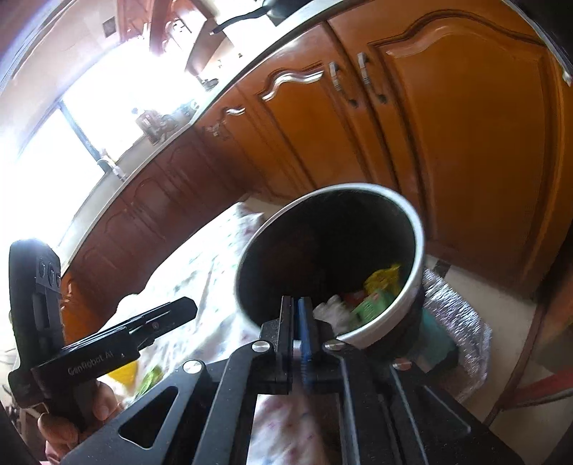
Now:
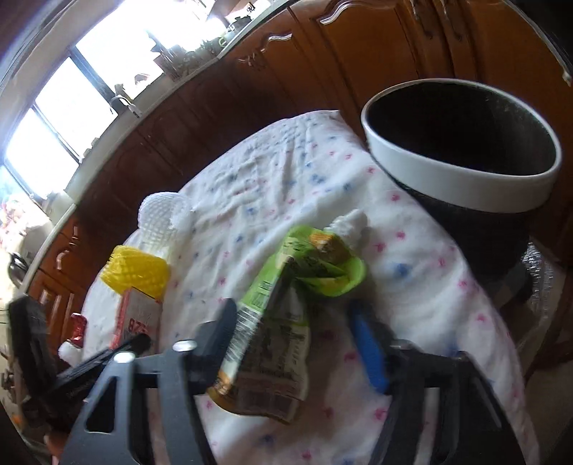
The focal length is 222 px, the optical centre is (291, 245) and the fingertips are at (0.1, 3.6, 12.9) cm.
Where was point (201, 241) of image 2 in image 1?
[158, 338]
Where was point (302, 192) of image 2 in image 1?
[208, 318]
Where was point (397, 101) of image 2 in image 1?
[286, 222]
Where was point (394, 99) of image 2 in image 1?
[283, 221]
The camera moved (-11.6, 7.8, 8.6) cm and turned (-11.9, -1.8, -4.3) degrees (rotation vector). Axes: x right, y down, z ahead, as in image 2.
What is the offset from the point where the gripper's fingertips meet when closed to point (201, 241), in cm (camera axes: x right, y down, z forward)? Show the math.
Same point in image 1: (158, 338)
Lens distortion: too large to triangulate
Depth ≈ 24.1 cm
Right of the camera ≈ -10.4 cm
Down from the camera ≈ -0.5 cm
Offset = (right, down, depth) - fingertips = (-10.4, -0.5, 24.1) - (0.1, 3.6, 12.9) = (-10.5, -4.1, 11.2) cm
Between the fingers? no
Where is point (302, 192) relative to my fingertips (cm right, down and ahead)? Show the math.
Same point in image 1: (208, 318)
Lens distortion: too large to triangulate
Depth ≈ 19.6 cm
Right of the camera = (x - centre x) × depth / focal length = (302 - 291) × 19.6 / 222 = 1.0 cm
Down from the camera = (y - centre y) × depth / focal length = (192 - 245) × 19.6 / 222 = -4.7 cm
Offset = (right, down, depth) - fingertips = (1.0, -4.7, 19.6) - (0.1, 3.6, 12.9) = (0.9, -8.3, 6.7) cm
Between the fingers? no
